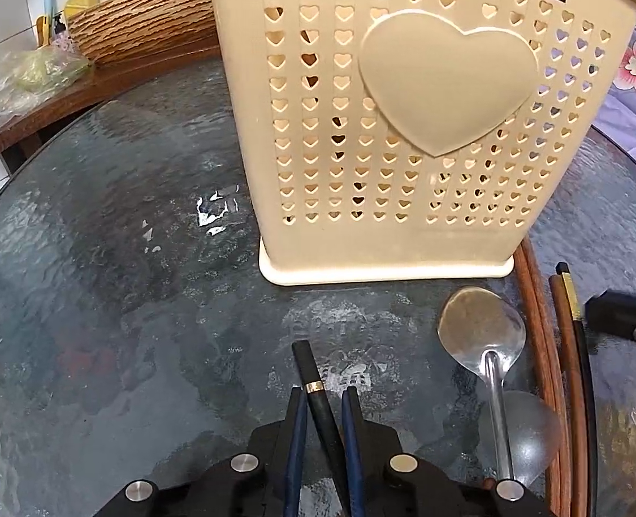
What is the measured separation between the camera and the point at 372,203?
130 mm

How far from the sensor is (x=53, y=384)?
5.01 inches

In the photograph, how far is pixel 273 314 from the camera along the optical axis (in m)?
0.154

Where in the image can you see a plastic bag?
[16,80]

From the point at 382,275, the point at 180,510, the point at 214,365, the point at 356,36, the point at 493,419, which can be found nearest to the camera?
the point at 180,510

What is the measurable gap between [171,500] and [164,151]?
261 mm

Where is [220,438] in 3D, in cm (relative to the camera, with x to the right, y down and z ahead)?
(-3.8, 6.8, 11.7)

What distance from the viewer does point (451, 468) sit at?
107mm

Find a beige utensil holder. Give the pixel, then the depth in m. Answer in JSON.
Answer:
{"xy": [412, 115], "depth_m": 0.098}

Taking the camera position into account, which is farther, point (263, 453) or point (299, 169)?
point (299, 169)

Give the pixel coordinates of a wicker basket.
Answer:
(139, 23)

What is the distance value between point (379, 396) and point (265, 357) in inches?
1.97

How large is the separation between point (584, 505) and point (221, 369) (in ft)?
0.551

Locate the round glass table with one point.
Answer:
(100, 323)

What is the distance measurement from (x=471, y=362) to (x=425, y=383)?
0.85 inches

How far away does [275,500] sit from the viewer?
64mm

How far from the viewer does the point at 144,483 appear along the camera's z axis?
6.2 centimetres

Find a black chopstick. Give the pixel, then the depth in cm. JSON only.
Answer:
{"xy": [312, 374], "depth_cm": 13.2}

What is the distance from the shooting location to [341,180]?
121mm

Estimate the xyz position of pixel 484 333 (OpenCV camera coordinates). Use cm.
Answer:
(7.0, 3.0, 13.1)

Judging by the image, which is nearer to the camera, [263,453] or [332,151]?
[263,453]

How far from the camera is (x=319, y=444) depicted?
0.380 ft
